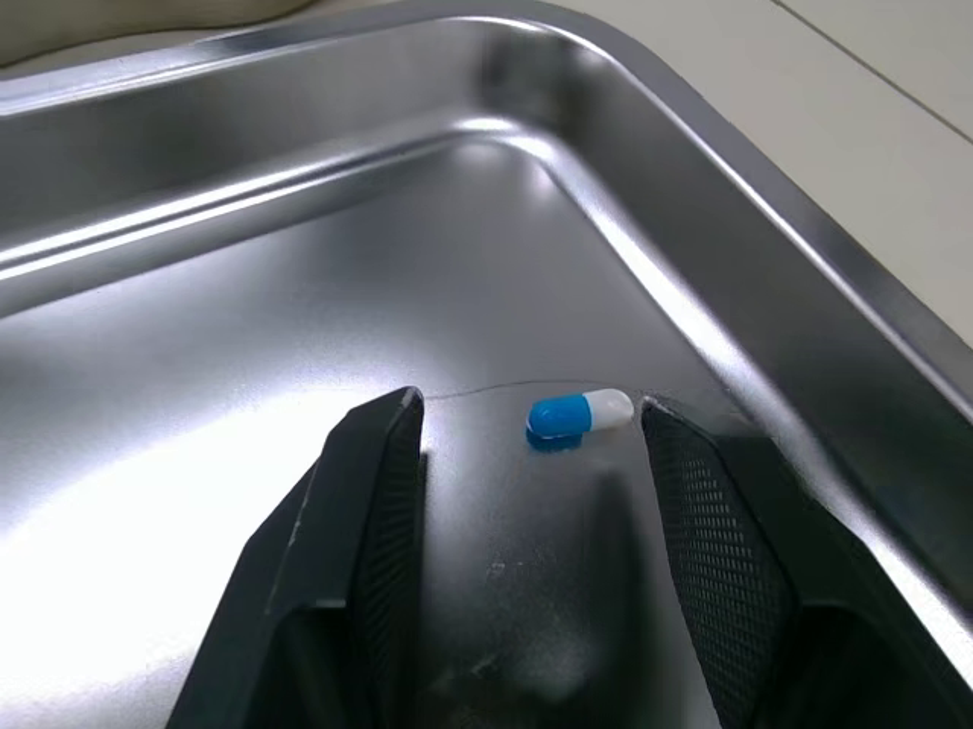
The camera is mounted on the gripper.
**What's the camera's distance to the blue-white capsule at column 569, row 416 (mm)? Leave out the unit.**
109

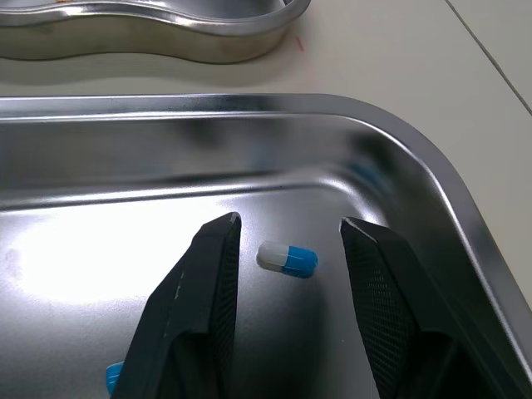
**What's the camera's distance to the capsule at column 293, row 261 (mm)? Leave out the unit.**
110

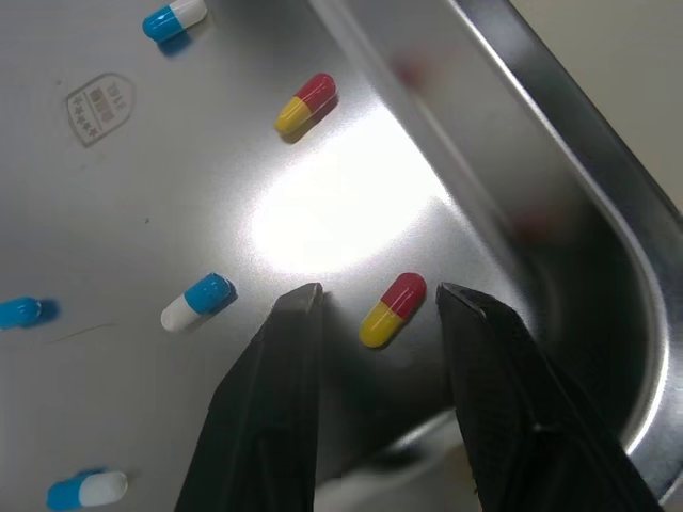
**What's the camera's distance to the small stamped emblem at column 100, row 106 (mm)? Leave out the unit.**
127

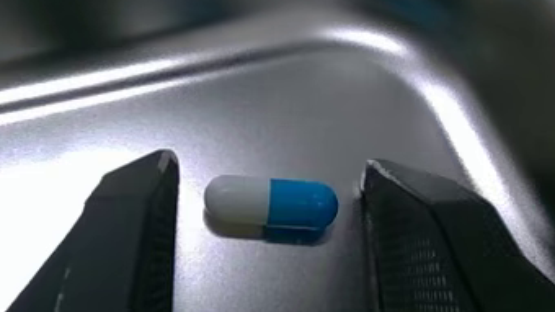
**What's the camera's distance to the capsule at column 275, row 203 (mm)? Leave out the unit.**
101

